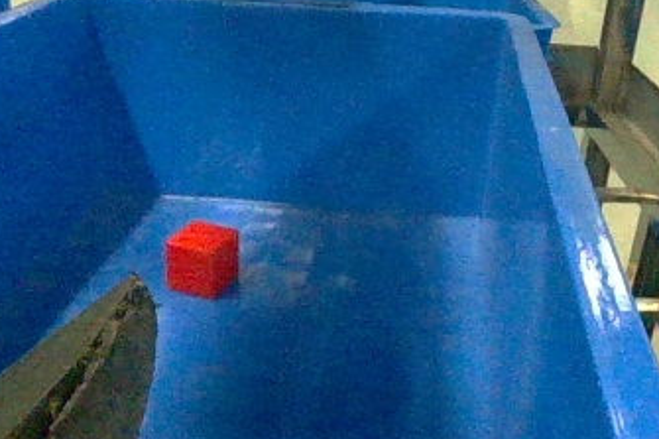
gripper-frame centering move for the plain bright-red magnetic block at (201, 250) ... 15.1cm left, 25.4cm down
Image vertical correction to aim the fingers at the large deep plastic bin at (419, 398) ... down
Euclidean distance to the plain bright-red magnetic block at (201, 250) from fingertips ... 43.9cm
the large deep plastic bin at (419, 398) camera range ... 44.7cm
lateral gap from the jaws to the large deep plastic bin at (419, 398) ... 0.9cm left
